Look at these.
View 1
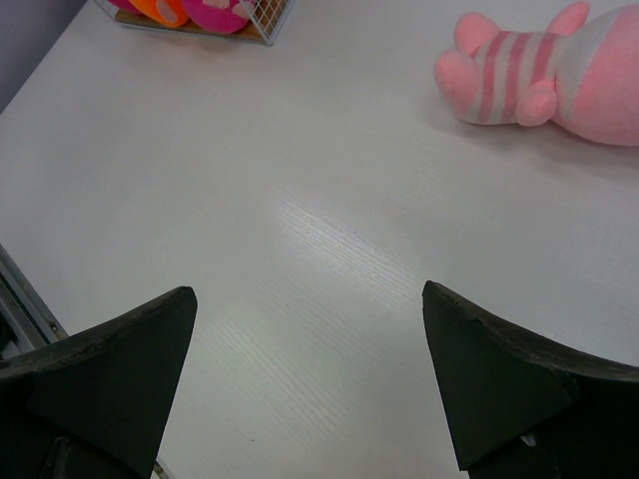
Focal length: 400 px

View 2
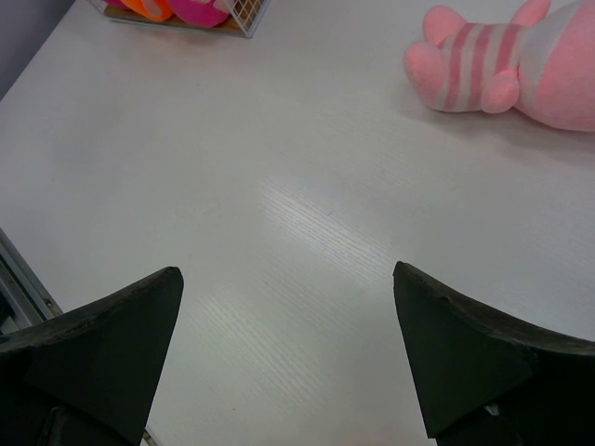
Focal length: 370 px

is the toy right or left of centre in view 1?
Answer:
Left.
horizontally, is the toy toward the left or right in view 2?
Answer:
Left.
